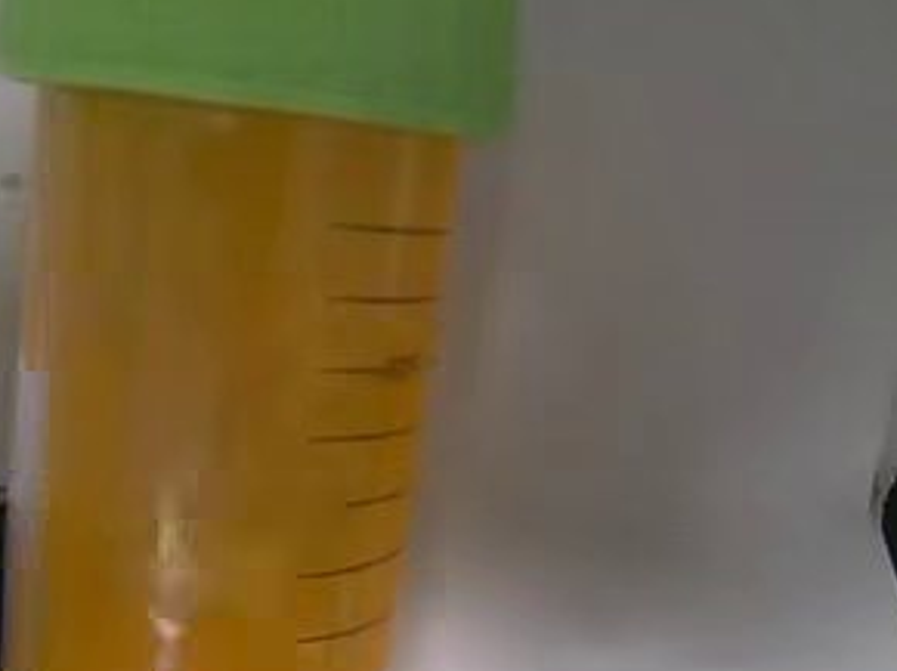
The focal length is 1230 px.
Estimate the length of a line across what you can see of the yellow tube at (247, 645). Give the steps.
Actual size: about 2.7 cm
Endpoints: (15, 622), (384, 660)
Apparent size = sqrt((384 - 15)^2 + (660 - 622)^2) = 371 px
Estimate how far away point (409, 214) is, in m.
0.078
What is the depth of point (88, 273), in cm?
7.5
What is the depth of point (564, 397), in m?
0.104
